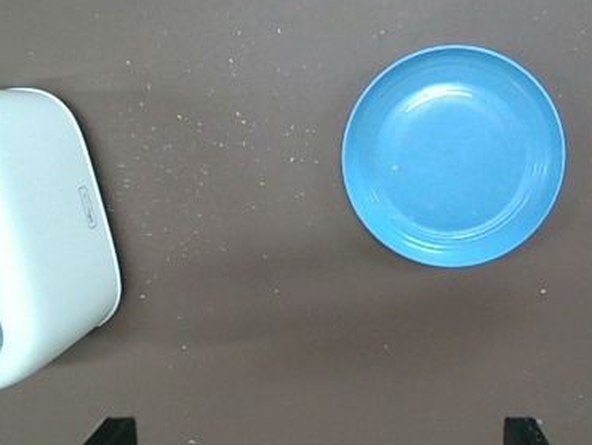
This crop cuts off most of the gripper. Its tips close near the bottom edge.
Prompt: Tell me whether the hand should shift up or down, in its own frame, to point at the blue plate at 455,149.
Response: Up.

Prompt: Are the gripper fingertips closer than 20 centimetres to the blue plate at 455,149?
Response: No.

